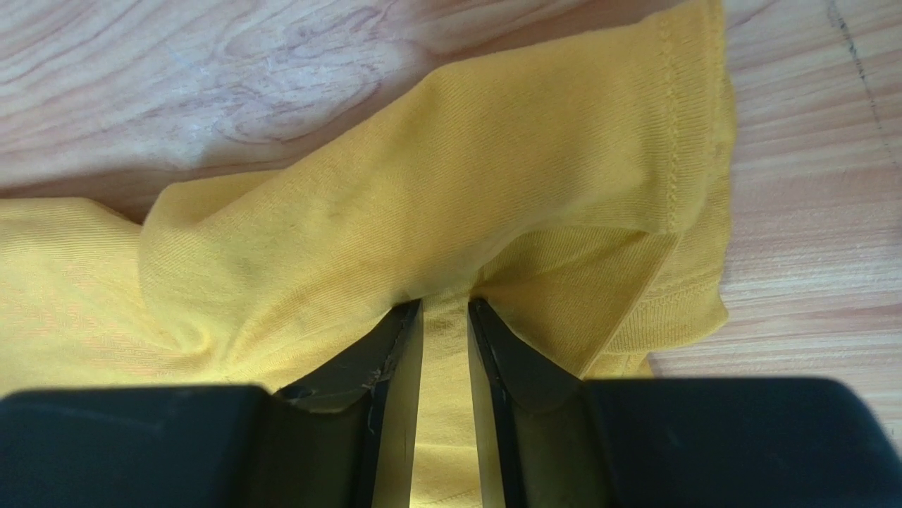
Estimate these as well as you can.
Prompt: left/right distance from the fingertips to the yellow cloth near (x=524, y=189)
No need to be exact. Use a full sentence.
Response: Seen from the wrist camera, the yellow cloth near (x=524, y=189) is offset from the fingertips by 2cm right.

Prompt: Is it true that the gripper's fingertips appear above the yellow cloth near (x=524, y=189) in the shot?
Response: No.

